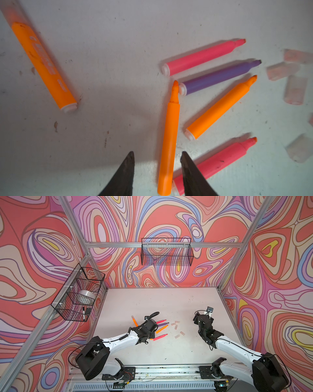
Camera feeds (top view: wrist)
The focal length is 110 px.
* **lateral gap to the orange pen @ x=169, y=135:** Right 0.014 m
